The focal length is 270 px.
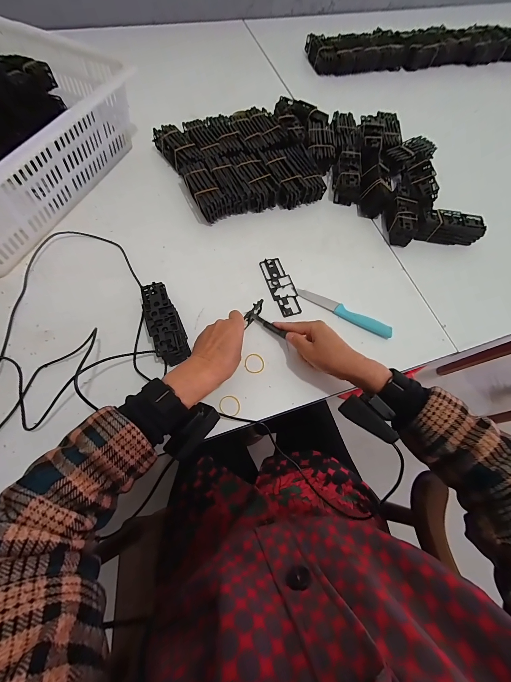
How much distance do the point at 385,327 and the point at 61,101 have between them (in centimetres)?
83.5

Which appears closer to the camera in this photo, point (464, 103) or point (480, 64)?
point (480, 64)

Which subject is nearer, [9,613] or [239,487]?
[9,613]

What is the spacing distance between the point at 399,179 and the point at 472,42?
0.69m

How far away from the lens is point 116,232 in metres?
0.52

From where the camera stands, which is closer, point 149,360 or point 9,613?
point 9,613

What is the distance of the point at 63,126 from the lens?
1.468ft

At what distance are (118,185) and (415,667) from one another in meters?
0.76

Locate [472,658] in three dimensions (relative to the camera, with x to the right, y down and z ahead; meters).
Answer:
(0.134, 0.197, 0.169)

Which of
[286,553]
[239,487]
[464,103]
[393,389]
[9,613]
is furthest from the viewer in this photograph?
[464,103]

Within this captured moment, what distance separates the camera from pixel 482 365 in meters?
1.36

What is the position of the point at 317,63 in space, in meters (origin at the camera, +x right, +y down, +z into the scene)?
(0.179, -0.802, 0.792)

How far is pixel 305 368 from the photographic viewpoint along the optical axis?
1.429 feet

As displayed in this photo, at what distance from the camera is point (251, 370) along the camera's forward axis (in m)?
0.43

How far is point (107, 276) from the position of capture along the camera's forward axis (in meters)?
0.48

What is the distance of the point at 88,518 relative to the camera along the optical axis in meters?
0.24

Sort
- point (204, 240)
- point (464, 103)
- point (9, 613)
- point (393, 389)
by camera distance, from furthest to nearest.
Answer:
point (464, 103), point (204, 240), point (393, 389), point (9, 613)

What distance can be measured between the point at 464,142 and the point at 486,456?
1364 mm

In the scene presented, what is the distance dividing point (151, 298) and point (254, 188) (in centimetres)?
29.7

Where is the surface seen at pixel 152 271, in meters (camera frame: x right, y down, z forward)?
(-0.184, -0.124, 0.487)

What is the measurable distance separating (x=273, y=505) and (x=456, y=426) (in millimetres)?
267

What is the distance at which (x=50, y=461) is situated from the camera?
25.3 centimetres

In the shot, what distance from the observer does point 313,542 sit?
0.28 m
